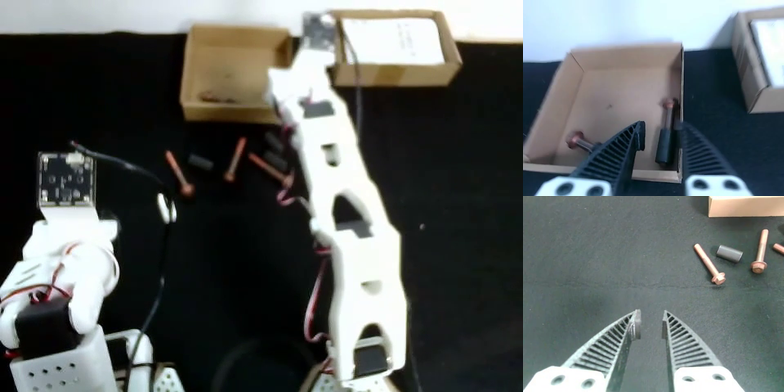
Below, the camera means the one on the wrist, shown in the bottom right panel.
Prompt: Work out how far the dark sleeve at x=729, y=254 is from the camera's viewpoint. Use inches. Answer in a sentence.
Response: The distance from the camera to the dark sleeve at x=729, y=254 is 10.7 inches.

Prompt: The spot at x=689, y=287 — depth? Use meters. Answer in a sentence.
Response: The distance between the lens and the spot at x=689, y=287 is 0.278 meters.

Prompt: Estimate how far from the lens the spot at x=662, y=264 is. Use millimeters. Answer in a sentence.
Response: From where the picture was taken, the spot at x=662, y=264 is about 301 millimeters away.

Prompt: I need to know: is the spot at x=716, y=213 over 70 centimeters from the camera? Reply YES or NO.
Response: NO.

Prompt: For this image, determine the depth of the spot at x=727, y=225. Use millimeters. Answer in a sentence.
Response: The distance from the camera to the spot at x=727, y=225 is 301 millimeters.

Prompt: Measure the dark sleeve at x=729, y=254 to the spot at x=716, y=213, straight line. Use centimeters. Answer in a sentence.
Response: The direct distance between the dark sleeve at x=729, y=254 and the spot at x=716, y=213 works out to 8.0 centimeters.

